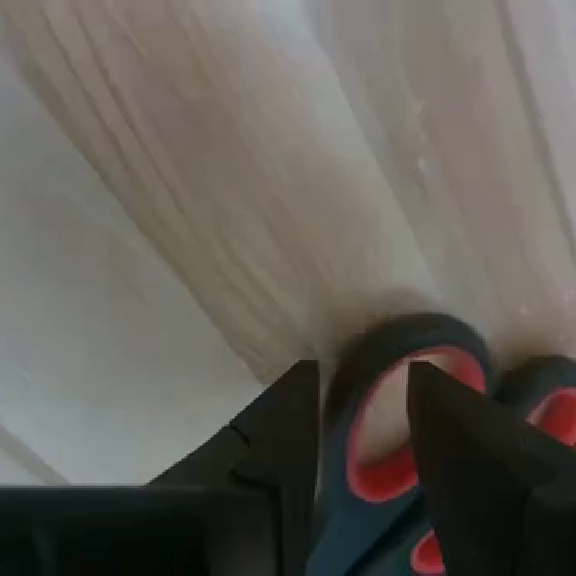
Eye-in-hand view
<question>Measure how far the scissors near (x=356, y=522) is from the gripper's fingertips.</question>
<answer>41 mm</answer>
